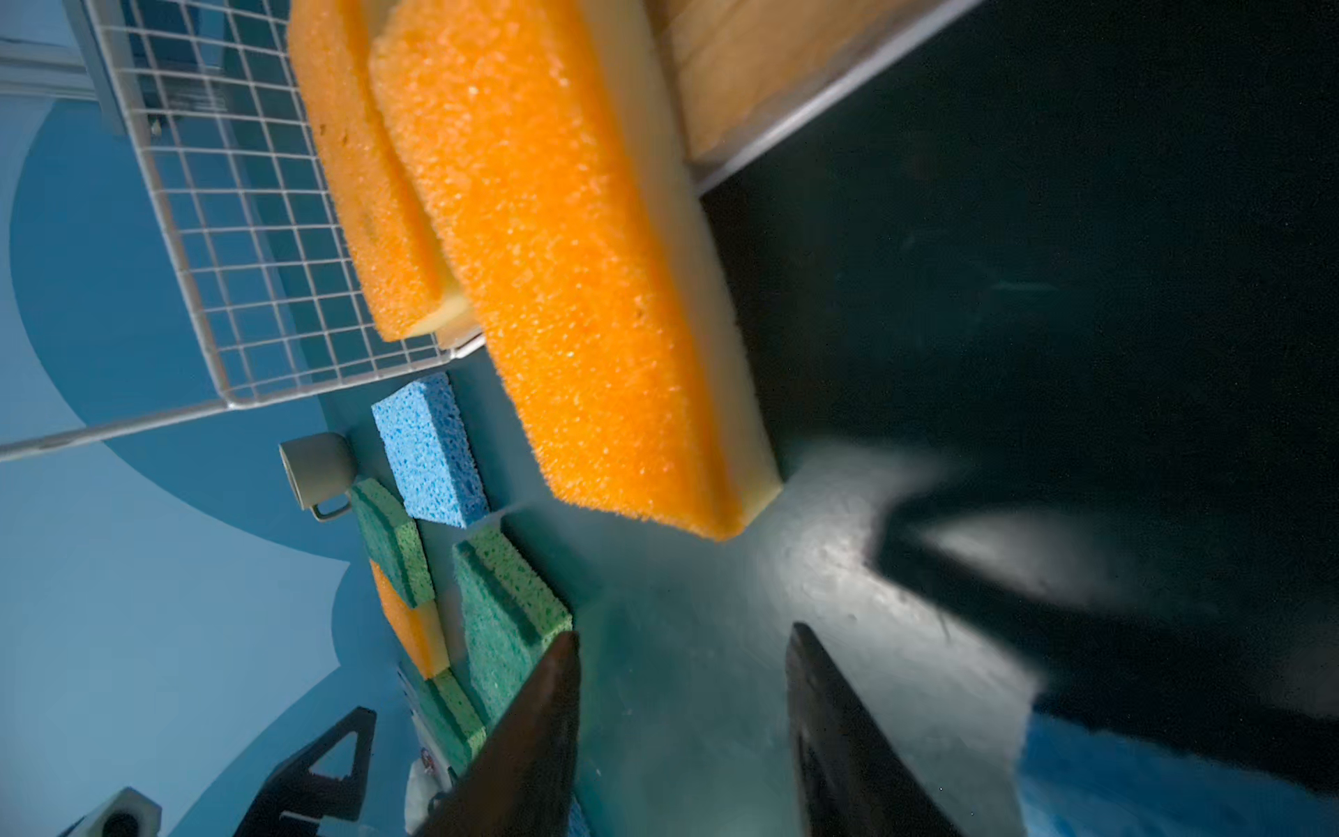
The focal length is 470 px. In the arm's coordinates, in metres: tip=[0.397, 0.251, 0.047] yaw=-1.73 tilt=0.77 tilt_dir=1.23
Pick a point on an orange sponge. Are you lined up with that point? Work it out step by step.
Orange sponge: at (523, 100)
Going straight down, the gripper lands at: (768, 577)
Offset right in the picture ≈ -0.034 m
Offset up in the picture ≈ 0.098 m
Picture right, in the arm's axes = (cos(yaw), sin(yaw)) = (cos(-1.73), sin(-1.73)) = (-0.159, -0.987)
Picture up, in the arm's axes = (-sin(yaw), cos(yaw)) = (0.987, -0.159)
Move = offset right · picture right + offset up · picture up = -0.034 · (-0.159, -0.987) + 0.098 · (0.987, -0.159) = (0.102, 0.018) m
Goal = tip + move = (0.397, 0.251) + (0.102, 0.018) = (0.499, 0.269) m
Distance to move = √(0.102² + 0.018²) = 0.104 m
Lined up (within 0.02 m)? 0.104 ≥ 0.02, so no
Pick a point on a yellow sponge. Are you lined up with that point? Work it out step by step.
Yellow sponge: at (415, 623)
Going straight down, the gripper lands at: (768, 577)
Offset right in the picture ≈ -0.312 m
Offset up in the picture ≈ -0.213 m
Picture right, in the arm's axes = (cos(yaw), sin(yaw)) = (cos(-1.73), sin(-1.73)) = (-0.159, -0.987)
Picture up, in the arm's axes = (-sin(yaw), cos(yaw)) = (0.987, -0.159)
Move = offset right · picture right + offset up · picture up = -0.312 · (-0.159, -0.987) + (-0.213) · (0.987, -0.159) = (-0.161, 0.342) m
Goal = tip + move = (0.397, 0.251) + (-0.161, 0.342) = (0.236, 0.593) m
Distance to move = √((-0.161)² + 0.342²) = 0.378 m
Lined up (within 0.02 m)? 0.378 ≥ 0.02, so no
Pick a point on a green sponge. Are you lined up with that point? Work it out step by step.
Green sponge: at (388, 527)
Going straight down, the gripper lands at: (768, 577)
Offset right in the picture ≈ -0.315 m
Offset up in the picture ≈ -0.127 m (measured in the arm's xy plane; from this camera angle, the point appears above the landing spot)
Picture right, in the arm's axes = (cos(yaw), sin(yaw)) = (cos(-1.73), sin(-1.73)) = (-0.159, -0.987)
Picture up, in the arm's axes = (-sin(yaw), cos(yaw)) = (0.987, -0.159)
Move = offset right · picture right + offset up · picture up = -0.315 · (-0.159, -0.987) + (-0.127) · (0.987, -0.159) = (-0.075, 0.331) m
Goal = tip + move = (0.397, 0.251) + (-0.075, 0.331) = (0.322, 0.582) m
Distance to move = √((-0.075)² + 0.331²) = 0.339 m
Lined up (within 0.02 m)? 0.339 ≥ 0.02, so no
